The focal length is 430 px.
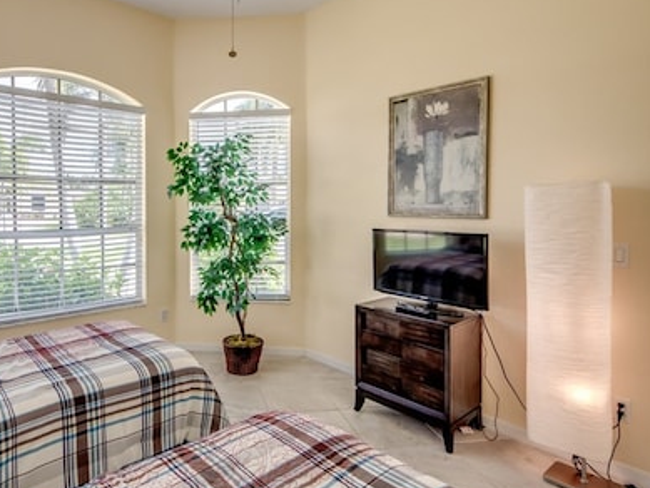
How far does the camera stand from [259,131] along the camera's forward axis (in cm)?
386

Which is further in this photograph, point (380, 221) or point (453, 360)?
point (380, 221)

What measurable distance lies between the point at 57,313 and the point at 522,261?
3.33 meters

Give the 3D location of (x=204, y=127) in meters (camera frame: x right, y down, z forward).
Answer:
(-1.15, -1.10, 3.80)

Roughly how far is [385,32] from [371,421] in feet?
9.12

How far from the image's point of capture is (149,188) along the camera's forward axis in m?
3.64

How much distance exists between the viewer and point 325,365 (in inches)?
152

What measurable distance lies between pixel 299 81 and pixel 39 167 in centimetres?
235

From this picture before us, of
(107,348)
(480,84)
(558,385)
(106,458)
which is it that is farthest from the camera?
(480,84)

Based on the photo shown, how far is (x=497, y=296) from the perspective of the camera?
290cm

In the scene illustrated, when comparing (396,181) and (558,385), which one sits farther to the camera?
(396,181)

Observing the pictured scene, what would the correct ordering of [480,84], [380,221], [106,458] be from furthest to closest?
[380,221], [480,84], [106,458]

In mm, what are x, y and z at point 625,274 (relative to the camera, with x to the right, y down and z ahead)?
(1459, 143, 2496)

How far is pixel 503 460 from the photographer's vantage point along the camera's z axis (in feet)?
8.75

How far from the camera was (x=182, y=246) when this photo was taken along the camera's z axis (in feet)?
10.9

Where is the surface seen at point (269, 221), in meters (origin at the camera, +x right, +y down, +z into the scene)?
(-0.50, -0.20, 3.61)

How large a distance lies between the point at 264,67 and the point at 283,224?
146 cm

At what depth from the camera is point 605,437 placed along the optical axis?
2.36m

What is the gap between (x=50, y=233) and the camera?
307 cm

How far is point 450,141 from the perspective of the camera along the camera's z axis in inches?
118

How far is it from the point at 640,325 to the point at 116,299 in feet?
11.6

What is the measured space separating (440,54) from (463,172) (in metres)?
0.83

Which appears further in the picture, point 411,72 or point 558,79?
point 411,72
